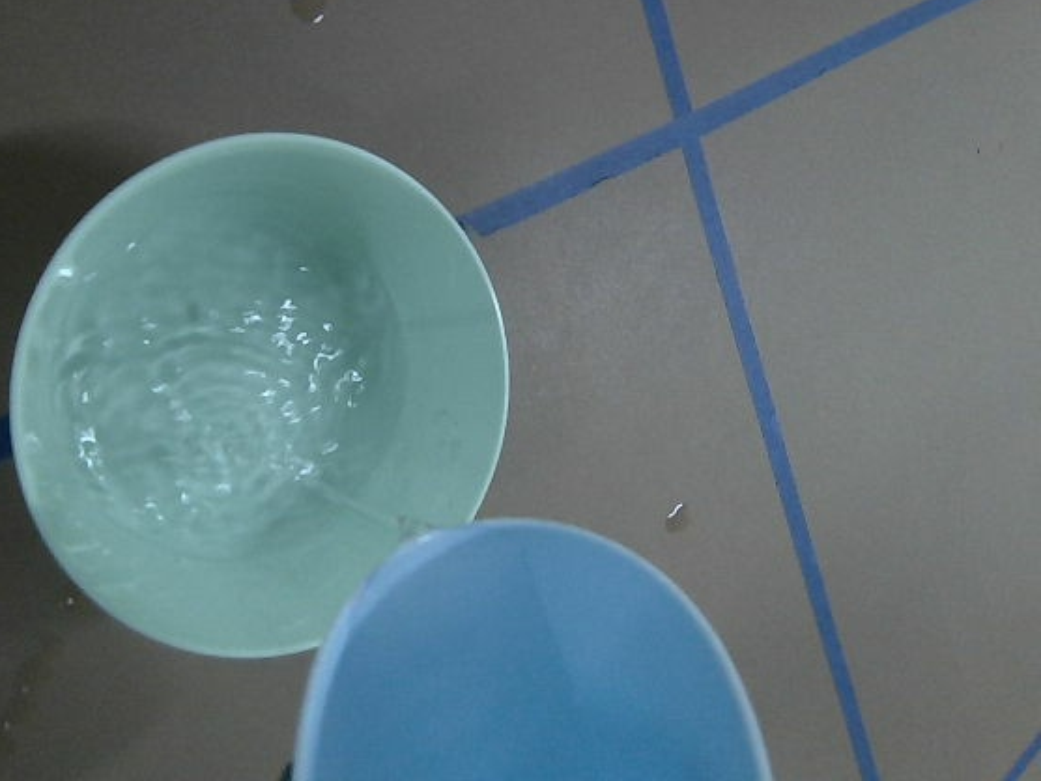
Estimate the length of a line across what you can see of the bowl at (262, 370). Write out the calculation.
Physical size ≈ 11.7 cm
Edge pixels: (52, 550), (455, 220)
Apparent size = √((455 - 52)² + (550 - 220)²) = 521 px
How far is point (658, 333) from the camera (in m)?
0.317
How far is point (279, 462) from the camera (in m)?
0.241
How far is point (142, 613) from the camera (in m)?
0.189
